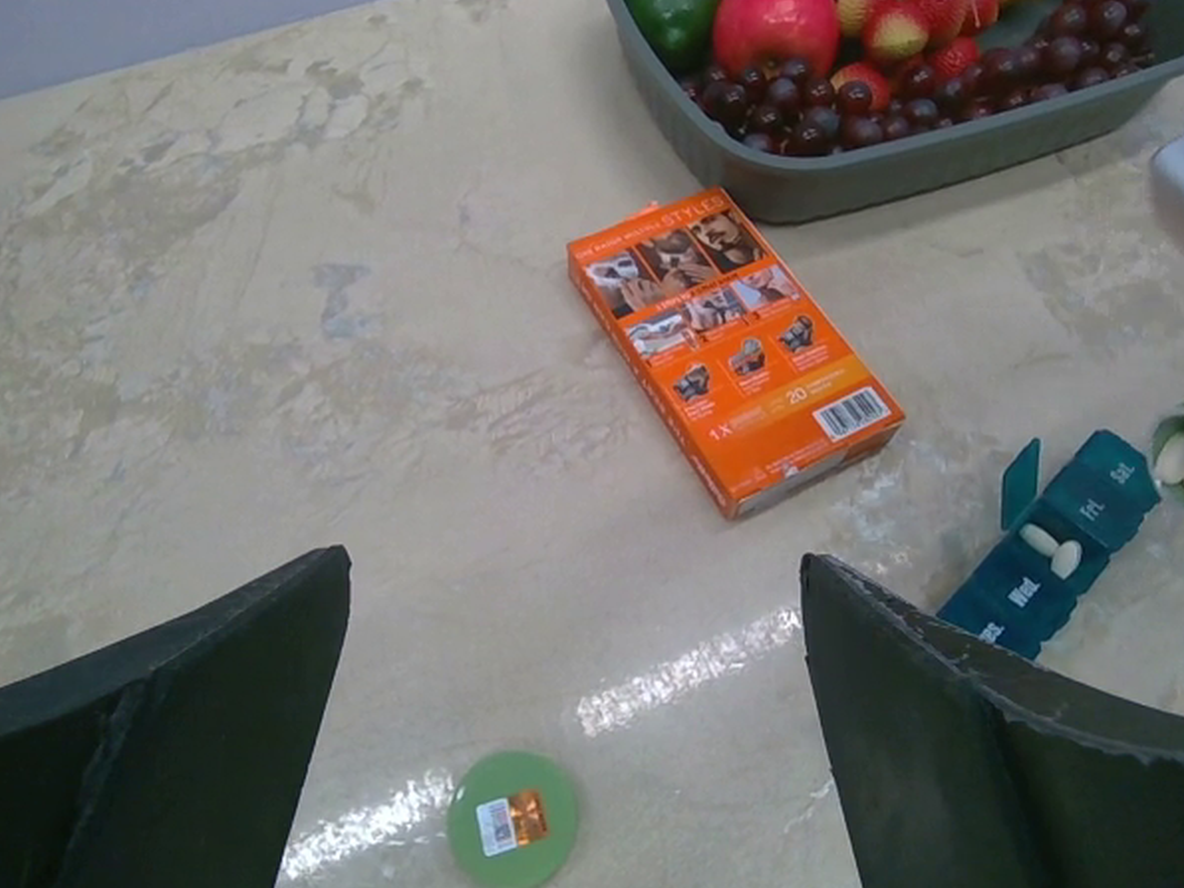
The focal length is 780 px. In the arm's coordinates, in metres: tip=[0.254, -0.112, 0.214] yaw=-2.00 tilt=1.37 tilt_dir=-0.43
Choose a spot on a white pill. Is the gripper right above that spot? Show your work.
White pill: at (1183, 449)
Spot straight below the gripper: (598, 744)
Offset right in the picture ≈ 0.195 m
Offset up in the picture ≈ 0.069 m
Picture right, in the arm's axes = (cos(yaw), sin(yaw)) = (cos(-2.00), sin(-2.00)) = (-0.416, -0.909)
Picture up, in the arm's axes = (-sin(yaw), cos(yaw)) = (0.909, -0.416)
Move = offset right × picture right + offset up × picture up = 0.195 × (-0.416, -0.909) + 0.069 × (0.909, -0.416) = (-0.018, -0.206) m
Goal = tip + move = (0.254, -0.112) + (-0.018, -0.206) = (0.236, -0.318) m
Distance to move = √((-0.018)² + (-0.206)²) = 0.207 m
Lined up (within 0.02 m)? 0.207 ≥ 0.02, so no
